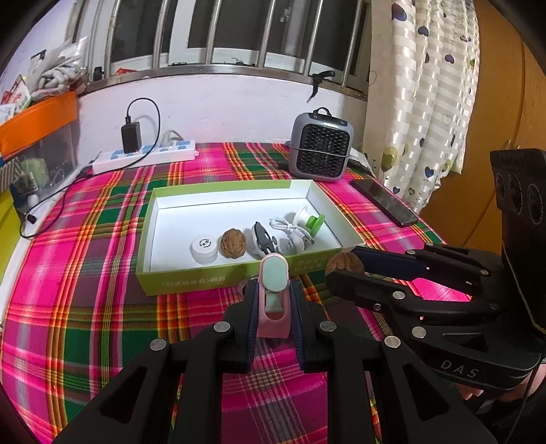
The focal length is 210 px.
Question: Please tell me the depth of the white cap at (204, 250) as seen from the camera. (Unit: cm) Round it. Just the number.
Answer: 20

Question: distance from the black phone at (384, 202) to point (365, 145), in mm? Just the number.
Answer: 263

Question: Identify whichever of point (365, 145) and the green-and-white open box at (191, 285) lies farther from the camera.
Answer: point (365, 145)

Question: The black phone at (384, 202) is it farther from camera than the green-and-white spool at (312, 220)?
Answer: Yes

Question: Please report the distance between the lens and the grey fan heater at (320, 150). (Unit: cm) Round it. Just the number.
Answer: 36

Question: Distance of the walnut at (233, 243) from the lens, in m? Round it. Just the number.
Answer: 0.21

